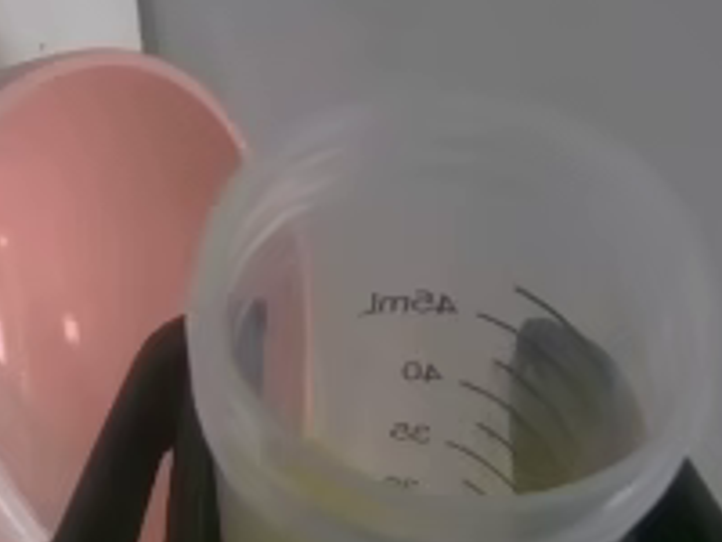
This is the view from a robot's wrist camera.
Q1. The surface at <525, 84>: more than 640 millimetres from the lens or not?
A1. No

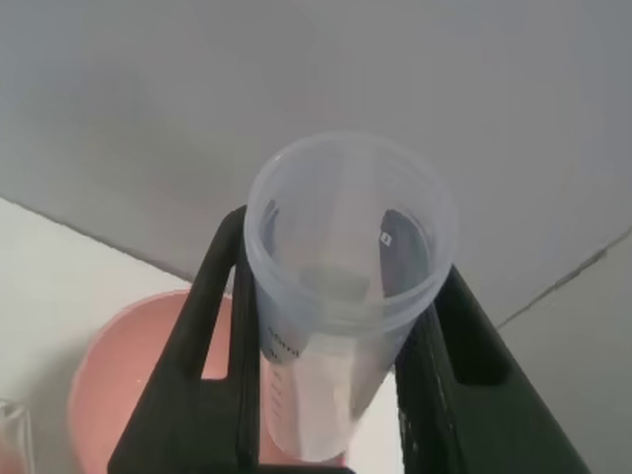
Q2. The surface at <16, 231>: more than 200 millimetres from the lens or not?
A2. Yes

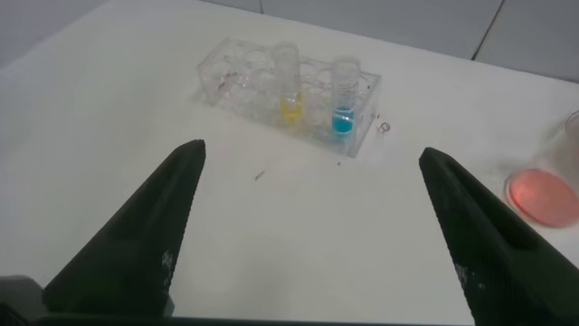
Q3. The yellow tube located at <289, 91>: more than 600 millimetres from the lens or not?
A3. No

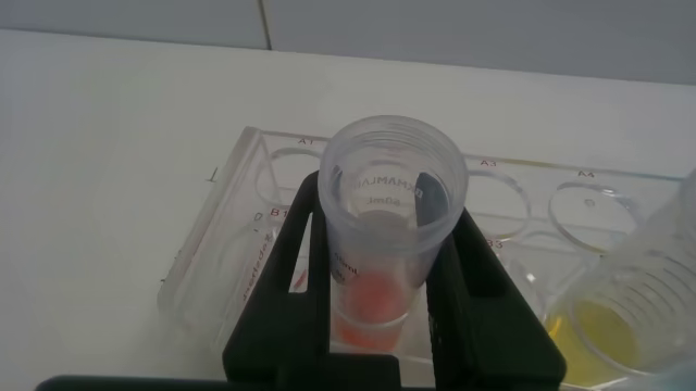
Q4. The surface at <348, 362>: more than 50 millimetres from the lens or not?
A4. Yes

